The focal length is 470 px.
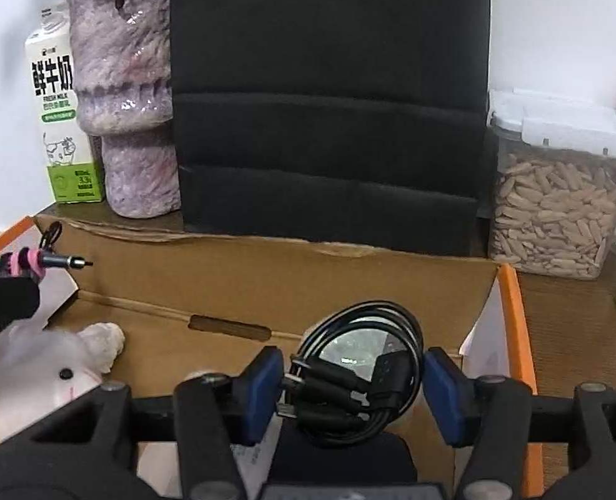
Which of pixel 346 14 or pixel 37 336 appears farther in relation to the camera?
pixel 346 14

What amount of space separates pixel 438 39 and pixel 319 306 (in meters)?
0.18

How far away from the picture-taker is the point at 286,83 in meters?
0.33

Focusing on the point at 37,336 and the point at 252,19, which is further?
the point at 252,19

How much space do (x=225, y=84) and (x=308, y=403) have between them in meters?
0.29

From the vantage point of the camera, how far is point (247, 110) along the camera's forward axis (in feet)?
1.16

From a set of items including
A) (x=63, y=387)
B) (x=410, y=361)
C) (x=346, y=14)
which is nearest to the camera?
(x=410, y=361)

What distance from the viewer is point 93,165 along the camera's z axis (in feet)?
1.59

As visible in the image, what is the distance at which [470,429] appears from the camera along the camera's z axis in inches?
3.45

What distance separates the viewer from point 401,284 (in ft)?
0.81

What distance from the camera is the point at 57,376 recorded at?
0.19 m

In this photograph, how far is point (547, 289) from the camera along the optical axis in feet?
1.04

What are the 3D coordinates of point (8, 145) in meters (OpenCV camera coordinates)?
(-0.531, -0.179, 0.679)

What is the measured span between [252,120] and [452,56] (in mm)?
162

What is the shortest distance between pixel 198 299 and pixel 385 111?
181 millimetres

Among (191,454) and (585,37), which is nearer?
(191,454)

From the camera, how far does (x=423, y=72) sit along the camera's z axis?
0.29 m

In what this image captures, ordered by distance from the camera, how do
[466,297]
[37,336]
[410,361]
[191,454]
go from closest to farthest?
[191,454], [410,361], [37,336], [466,297]

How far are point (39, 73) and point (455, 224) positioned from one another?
46.2 centimetres

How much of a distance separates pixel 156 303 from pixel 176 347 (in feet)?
0.14

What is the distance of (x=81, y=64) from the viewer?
0.37 metres

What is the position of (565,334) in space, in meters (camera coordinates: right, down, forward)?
(0.171, 0.057, 0.274)

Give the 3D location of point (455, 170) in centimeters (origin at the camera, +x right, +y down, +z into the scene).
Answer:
(10.2, -5.6, 31.0)
